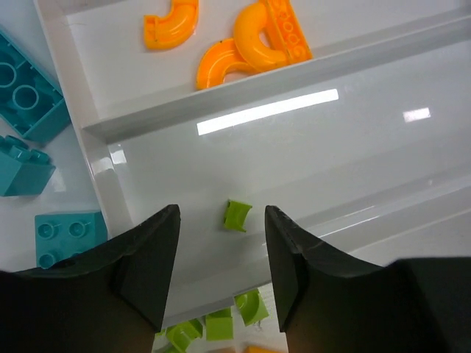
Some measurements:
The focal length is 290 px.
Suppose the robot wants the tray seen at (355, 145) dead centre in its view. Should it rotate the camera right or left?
right
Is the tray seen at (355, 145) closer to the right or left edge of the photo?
right
